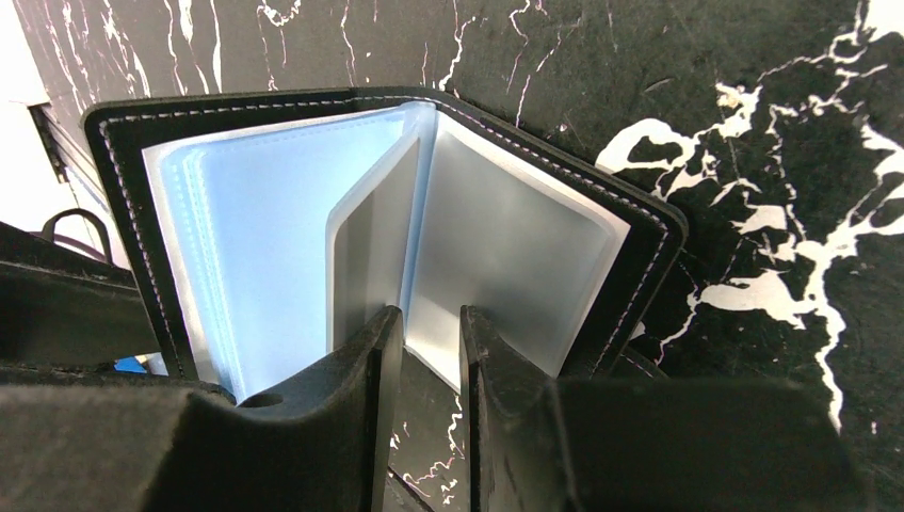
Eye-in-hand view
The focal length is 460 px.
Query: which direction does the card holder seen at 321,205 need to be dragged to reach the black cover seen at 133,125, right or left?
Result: left
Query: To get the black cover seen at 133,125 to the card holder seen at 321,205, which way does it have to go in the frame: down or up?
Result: down
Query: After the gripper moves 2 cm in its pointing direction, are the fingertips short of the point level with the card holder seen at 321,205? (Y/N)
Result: N
